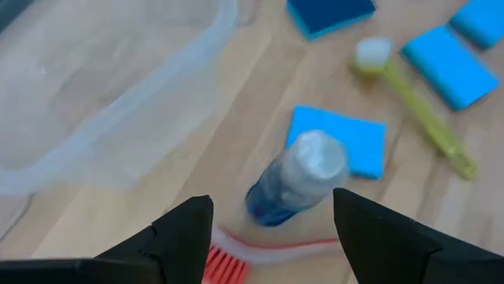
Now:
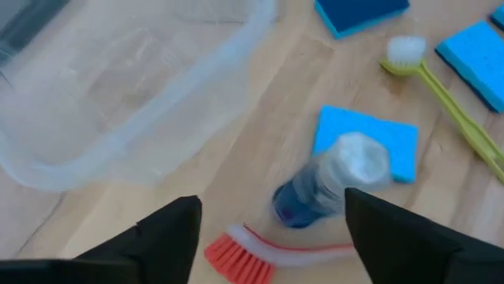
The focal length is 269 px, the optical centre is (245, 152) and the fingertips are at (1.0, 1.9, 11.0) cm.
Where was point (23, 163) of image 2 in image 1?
out of view
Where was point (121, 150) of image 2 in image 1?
[90, 147]
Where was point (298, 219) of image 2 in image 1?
[269, 217]
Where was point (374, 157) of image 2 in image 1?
[332, 154]
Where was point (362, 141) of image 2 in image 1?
[322, 138]
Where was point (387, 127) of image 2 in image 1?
[356, 126]
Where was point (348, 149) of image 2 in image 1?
[307, 146]
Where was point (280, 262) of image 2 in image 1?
[254, 260]
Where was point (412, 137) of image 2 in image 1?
[380, 134]
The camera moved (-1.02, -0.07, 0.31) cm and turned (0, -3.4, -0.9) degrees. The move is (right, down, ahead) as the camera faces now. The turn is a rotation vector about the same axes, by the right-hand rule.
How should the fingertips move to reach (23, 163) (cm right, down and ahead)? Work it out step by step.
Same point in image 1: out of view, so can't triangulate
Depth by eye ≈ 13.9 cm
Right of the camera = (x − centre x) × depth ÷ focal length = (23 − 245) × 13.9 ÷ 269 = -11.5 cm
Down from the camera = (y − centre y) × depth ÷ focal length = (163 − 152) × 13.9 ÷ 269 = 0.6 cm
From the fingertips = (right, down, depth) − fingertips = (-11.5, 0.6, 13.9) − (1.0, 1.9, 11.0) = (-12.5, -1.3, 2.9) cm
Would the fingertips close on that exact spot? no
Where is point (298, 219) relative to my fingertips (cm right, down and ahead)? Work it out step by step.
Same point in image 1: (269, 217)
Lens distortion: small
With the camera's turn undone = (269, 217) rotated by (0, 3.4, 0.9) degrees = (284, 218)
Disparity in x = 284 − 298 = -14 px
Pixels from centre = 284 − 245 = 39 px
Depth = (focal length × move right − pixels from centre × move ahead) ÷ disparity = (269 × (-1.02) − 39 × 0.31) ÷ (-14) = (-274.38 − 12.09) ÷ (-14) = -286.47 ÷ (-14) = 20.5 cm
Right of the camera = (x − centre x) × depth ÷ focal length = (298 − 245) × 20.5 ÷ 269 = 4.0 cm
Down from the camera = (y − centre y) × depth ÷ focal length = (219 − 152) × 20.5 ÷ 269 = 5.1 cm
From the fingertips = (right, down, depth) − fingertips = (4.0, 5.1, 20.5) − (1.0, 1.9, 11.0) = (3.0, 3.2, 9.5) cm
Would the fingertips close on that exact spot? no
